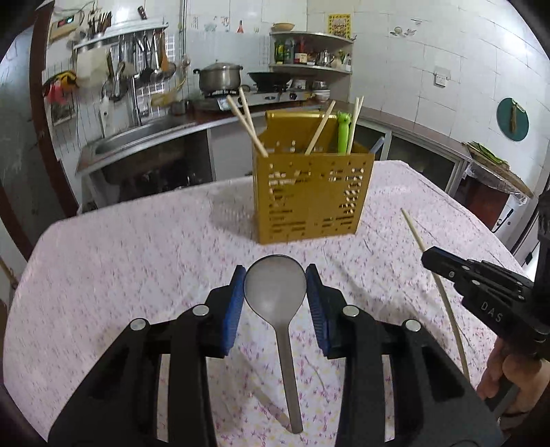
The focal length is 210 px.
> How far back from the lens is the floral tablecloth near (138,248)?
The floral tablecloth near (138,248) has a depth from the camera of 10.9 inches.
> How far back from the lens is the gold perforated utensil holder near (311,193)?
The gold perforated utensil holder near (311,193) has a depth from the camera of 10.2 inches.
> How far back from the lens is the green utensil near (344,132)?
The green utensil near (344,132) has a depth from the camera of 11.1 inches.
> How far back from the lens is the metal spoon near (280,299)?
The metal spoon near (280,299) has a depth from the camera of 4.4 inches.
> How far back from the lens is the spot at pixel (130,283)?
The spot at pixel (130,283) has a depth from the camera of 8.9 inches.
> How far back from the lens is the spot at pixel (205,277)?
The spot at pixel (205,277) has a depth from the camera of 9.7 inches.
